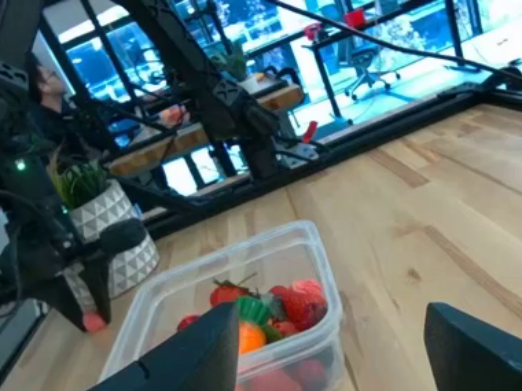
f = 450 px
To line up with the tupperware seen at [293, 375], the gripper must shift left.
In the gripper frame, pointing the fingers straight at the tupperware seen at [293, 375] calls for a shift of 0.02 m to the left and 0.13 m down.
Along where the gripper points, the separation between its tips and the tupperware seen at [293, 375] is 0.15 m.
